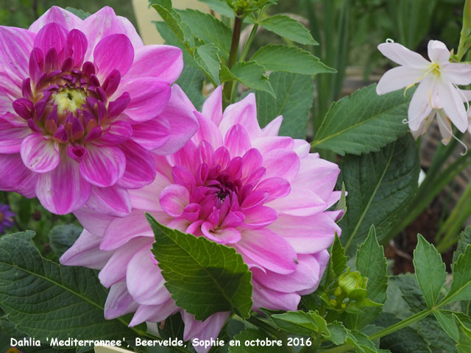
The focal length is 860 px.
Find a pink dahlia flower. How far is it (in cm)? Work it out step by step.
Pixel: (222, 211)
Endpoints: (61, 262), (337, 167)
Size in the image = sqrt((337 - 61)^2 + (262 - 167)^2) = 292 px
Actual size ≈ 12.3 cm
Depth = focal length * actual size / size in the image = 860 * 12.3 / 292 = 36.2 cm
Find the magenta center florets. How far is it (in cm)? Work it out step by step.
Pixel: (68, 95)
Endpoints: (29, 57), (104, 131)
Size in the image = sqrt((104 - 29)^2 + (131 - 57)^2) = 105 px
Actual size ≈ 4.1 cm
Depth = focal length * actual size / size in the image = 860 * 4.1 / 105 = 33.6 cm
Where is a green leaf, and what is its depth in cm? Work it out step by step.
Pixel: (377, 190)
Endpoints: (345, 251), (408, 134)
Size in the image = sqrt((408 - 345)^2 + (251 - 134)^2) = 133 px
Actual size ≈ 7.6 cm
Depth = focal length * actual size / size in the image = 860 * 7.6 / 133 = 49.1 cm
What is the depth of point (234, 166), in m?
0.365
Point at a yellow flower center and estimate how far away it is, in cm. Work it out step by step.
Pixel: (69, 100)
Endpoints: (56, 104), (86, 95)
Size in the image = sqrt((86 - 56)^2 + (104 - 95)^2) = 31 px
Actual size ≈ 1.2 cm
Depth = focal length * actual size / size in the image = 860 * 1.2 / 31 = 33.3 cm
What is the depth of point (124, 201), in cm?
33.2
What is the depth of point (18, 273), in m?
0.411
